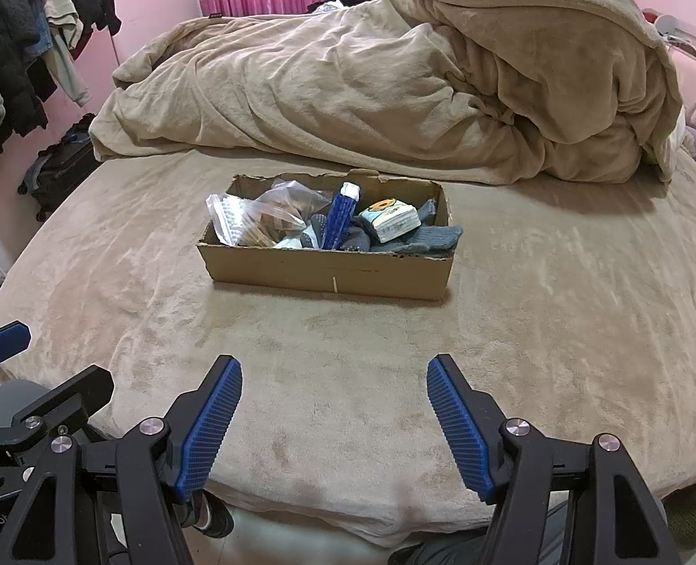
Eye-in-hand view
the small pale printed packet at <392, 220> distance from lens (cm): 32.6
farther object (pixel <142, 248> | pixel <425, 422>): pixel <142, 248>
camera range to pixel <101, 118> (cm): 59.2
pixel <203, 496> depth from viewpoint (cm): 54.9
